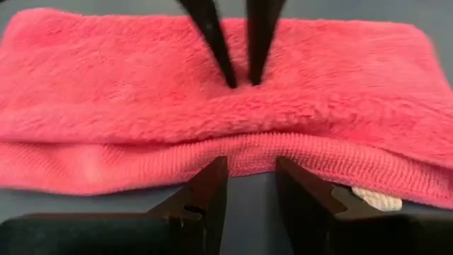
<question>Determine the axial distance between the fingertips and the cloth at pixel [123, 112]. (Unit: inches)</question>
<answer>0.7 in</answer>
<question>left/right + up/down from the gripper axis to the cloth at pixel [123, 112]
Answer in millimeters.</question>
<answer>Left: 64 mm, then up: 22 mm</answer>
